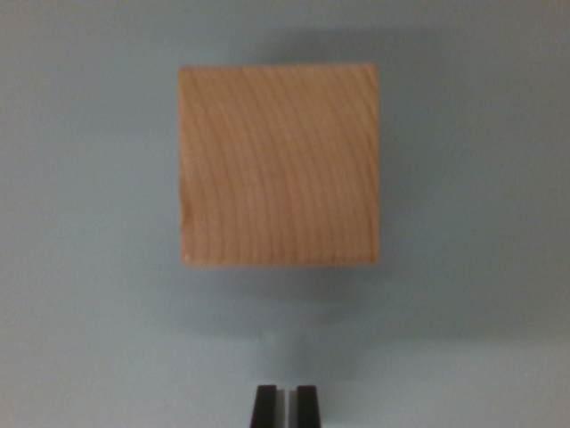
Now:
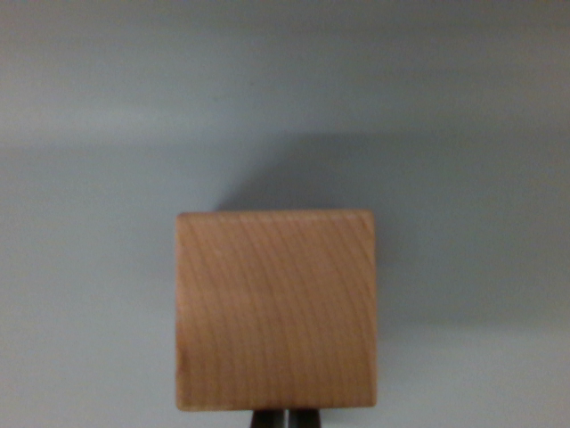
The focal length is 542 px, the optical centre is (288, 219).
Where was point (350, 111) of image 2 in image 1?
out of view
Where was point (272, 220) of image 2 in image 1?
moved
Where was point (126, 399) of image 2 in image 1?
[116, 12]
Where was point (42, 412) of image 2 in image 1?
[32, 23]
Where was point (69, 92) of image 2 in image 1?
out of view
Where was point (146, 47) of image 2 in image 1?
out of view
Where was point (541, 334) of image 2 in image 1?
out of view
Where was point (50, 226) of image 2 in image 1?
out of view
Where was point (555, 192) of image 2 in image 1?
out of view
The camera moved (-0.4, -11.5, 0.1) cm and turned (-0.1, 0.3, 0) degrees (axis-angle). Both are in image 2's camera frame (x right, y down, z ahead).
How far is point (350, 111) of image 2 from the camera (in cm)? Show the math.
Match in image 1: out of view, so can't triangulate
Depth ≈ 16.1 cm
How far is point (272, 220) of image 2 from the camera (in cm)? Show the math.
Match in image 1: it moved, so can't triangulate
Depth ≈ 11.7 cm
